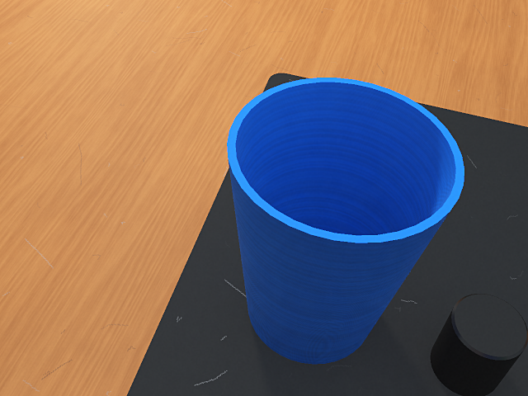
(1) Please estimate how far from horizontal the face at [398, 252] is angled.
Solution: 83 degrees
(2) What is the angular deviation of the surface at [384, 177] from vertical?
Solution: 7 degrees
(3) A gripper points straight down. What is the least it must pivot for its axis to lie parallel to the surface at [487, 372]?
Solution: 0 degrees
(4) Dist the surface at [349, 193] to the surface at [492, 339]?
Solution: 0.085 m
